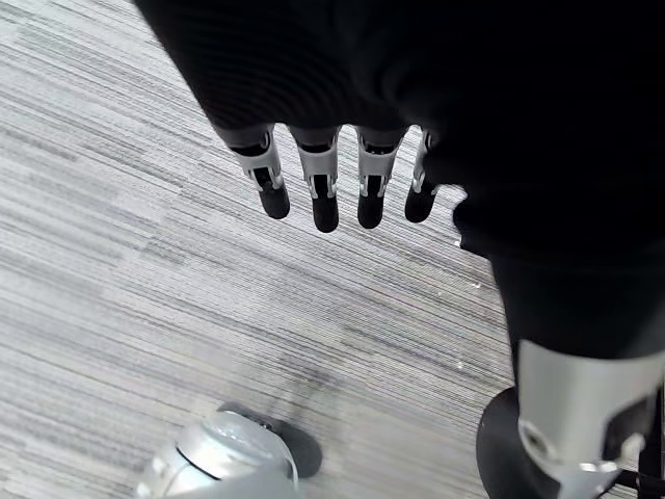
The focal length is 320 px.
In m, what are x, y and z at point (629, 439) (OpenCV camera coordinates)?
(0.067, 0.039, 0.074)

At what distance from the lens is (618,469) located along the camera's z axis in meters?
0.08

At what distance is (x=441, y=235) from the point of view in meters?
0.67

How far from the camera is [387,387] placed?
561mm

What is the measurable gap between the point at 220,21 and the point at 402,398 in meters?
0.58

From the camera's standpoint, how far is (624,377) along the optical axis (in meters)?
0.07

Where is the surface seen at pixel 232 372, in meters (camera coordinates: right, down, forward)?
(-0.171, 0.167, 0.519)

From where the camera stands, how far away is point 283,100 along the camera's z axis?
81 millimetres

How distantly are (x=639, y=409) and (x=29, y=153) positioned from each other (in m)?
0.79

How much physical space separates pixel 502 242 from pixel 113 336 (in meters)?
0.58

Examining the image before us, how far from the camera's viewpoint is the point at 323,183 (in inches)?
6.63

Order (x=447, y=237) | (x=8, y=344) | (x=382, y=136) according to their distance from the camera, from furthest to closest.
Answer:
(x=447, y=237) > (x=8, y=344) > (x=382, y=136)

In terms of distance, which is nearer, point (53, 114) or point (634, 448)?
point (634, 448)

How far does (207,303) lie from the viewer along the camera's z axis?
53.9 centimetres

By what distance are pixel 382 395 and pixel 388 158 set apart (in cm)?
48.9

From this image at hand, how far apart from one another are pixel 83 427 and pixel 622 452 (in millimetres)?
608

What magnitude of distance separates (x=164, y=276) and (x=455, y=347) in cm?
52.6

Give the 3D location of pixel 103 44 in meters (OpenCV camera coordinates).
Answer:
(-0.462, -0.438, 0.633)

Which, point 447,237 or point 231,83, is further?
point 447,237

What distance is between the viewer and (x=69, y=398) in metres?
0.47

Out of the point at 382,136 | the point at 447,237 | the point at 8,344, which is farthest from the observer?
the point at 447,237

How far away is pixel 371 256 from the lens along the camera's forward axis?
0.62m

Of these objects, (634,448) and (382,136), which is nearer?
(634,448)
